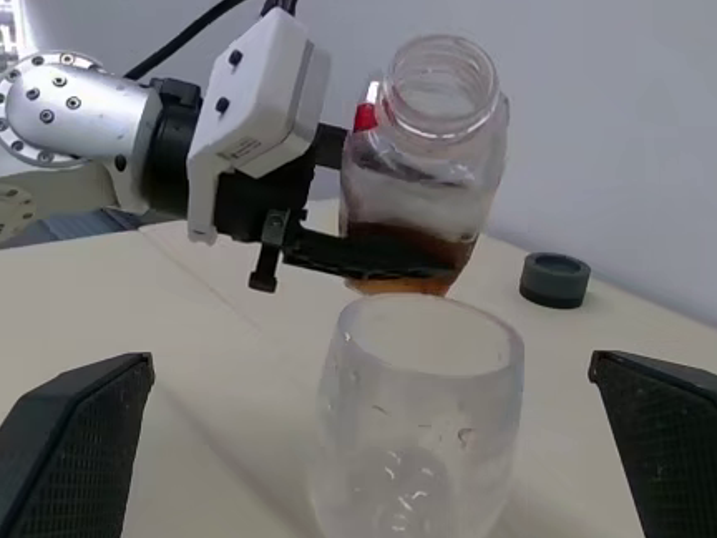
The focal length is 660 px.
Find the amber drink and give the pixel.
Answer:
(412, 284)

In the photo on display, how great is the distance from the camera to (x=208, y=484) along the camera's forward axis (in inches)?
14.62

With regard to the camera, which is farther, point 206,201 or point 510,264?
point 510,264

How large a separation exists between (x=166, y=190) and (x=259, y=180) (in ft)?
0.140

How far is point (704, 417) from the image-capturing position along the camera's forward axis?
0.078m

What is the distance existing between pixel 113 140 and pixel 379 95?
4.33 inches

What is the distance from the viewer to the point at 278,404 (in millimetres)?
450

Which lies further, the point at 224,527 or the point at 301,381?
the point at 301,381

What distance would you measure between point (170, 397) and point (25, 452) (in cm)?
39.9

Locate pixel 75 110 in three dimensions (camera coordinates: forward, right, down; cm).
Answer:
(26.2, -11.5, -6.5)

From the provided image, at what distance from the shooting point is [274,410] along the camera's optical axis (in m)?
0.443

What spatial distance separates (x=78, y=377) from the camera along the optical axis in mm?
82

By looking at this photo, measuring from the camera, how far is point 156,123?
27.2 centimetres

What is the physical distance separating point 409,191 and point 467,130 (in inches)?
1.21

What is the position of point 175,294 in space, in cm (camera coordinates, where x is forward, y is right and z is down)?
(59.8, -17.1, 2.4)

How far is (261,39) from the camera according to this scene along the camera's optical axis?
0.230 m

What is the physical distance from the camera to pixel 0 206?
0.268m

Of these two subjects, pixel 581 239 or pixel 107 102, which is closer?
pixel 107 102
